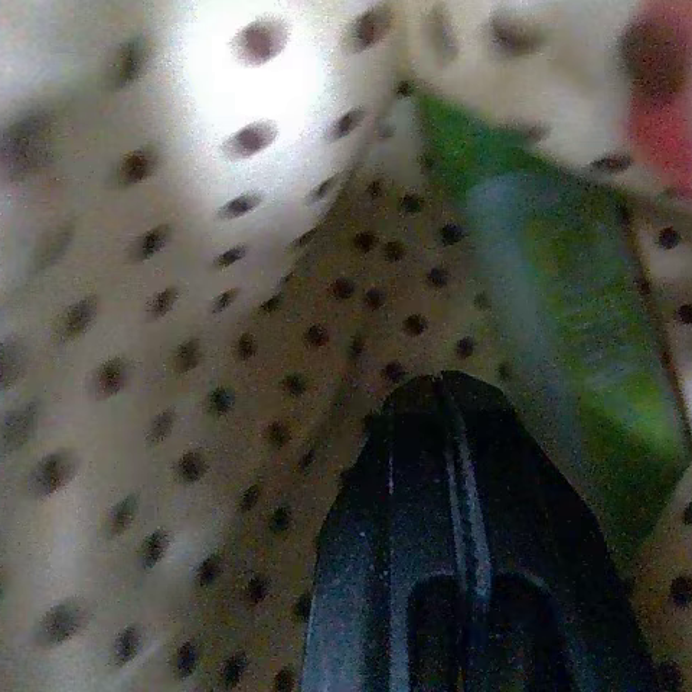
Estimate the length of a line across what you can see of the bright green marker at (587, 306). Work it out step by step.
Physical span: about 2.8 cm
Opposite edges: (499, 338), (651, 284)
Apparent span = sqrt((651 - 499)^2 + (338 - 284)^2) = 161 px
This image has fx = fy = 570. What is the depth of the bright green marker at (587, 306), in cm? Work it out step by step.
Depth = focal length * physical span / apparent span = 570 * 2.8 / 161 = 9.9 cm
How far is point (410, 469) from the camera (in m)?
0.070
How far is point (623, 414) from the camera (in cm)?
9.3
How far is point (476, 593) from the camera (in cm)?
6.0
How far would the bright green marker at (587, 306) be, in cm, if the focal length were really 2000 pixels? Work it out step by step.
Depth = focal length * physical span / apparent span = 2000 * 2.8 / 161 = 34.8 cm
